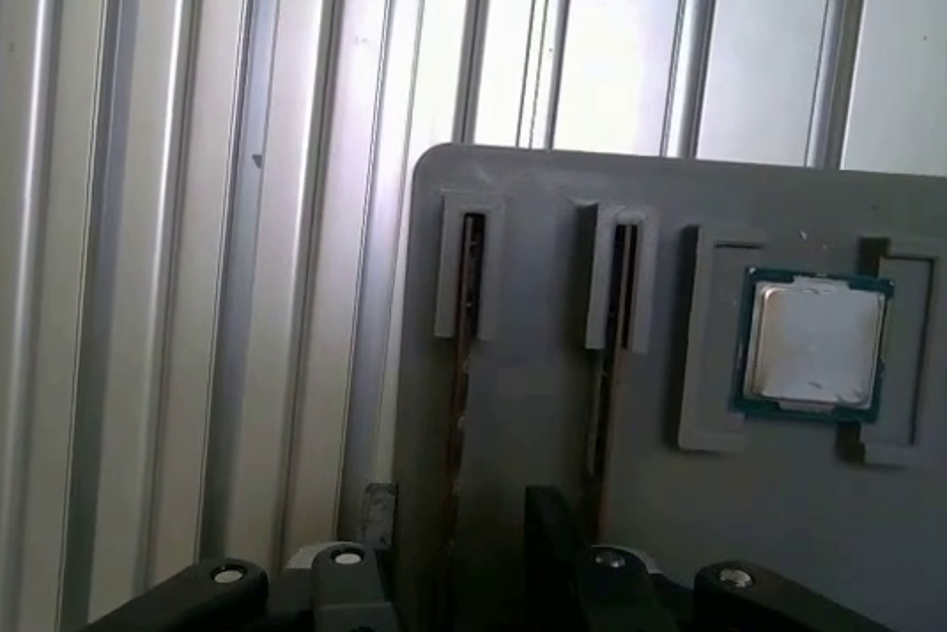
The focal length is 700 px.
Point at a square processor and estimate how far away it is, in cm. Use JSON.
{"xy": [811, 340], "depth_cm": 17.3}
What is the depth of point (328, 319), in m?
0.198
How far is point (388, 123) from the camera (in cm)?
19.4
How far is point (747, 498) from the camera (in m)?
0.188
